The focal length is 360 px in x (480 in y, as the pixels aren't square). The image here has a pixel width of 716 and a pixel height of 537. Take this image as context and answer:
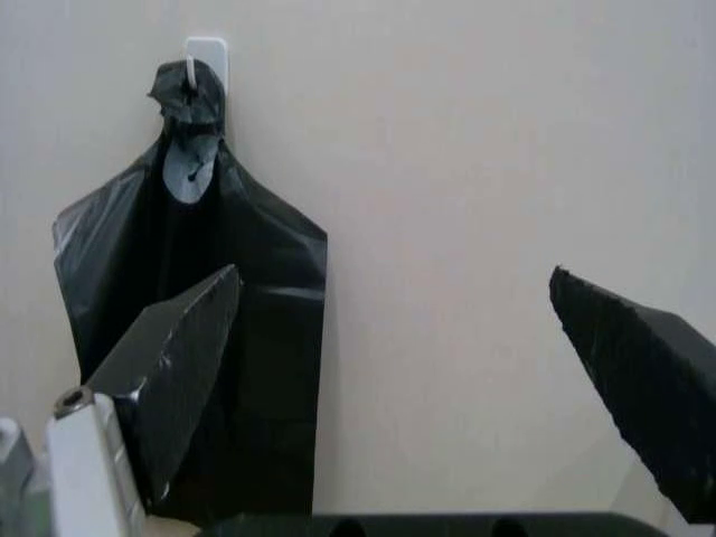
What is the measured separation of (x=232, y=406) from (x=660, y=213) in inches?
19.25

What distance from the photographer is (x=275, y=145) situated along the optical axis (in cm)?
41.3

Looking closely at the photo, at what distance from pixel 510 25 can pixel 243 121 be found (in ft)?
0.991

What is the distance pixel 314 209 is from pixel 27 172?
357 mm

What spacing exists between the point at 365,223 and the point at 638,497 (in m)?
0.395

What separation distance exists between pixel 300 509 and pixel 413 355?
0.592 feet

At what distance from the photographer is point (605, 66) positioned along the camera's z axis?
380 millimetres

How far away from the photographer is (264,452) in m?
0.397

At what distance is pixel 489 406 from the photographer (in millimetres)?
420

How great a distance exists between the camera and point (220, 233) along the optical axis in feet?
1.258

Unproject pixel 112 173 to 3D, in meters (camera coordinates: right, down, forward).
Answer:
(-0.290, -0.087, 0.432)

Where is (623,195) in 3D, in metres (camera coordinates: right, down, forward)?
(0.291, -0.062, 0.389)

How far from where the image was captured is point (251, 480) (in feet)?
1.325

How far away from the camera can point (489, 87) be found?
0.391 m

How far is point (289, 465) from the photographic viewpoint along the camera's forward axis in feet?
1.303

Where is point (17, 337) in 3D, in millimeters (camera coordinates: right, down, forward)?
(-429, 63, 459)

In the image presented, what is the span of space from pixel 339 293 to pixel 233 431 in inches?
6.42

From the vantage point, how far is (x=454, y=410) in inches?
16.66
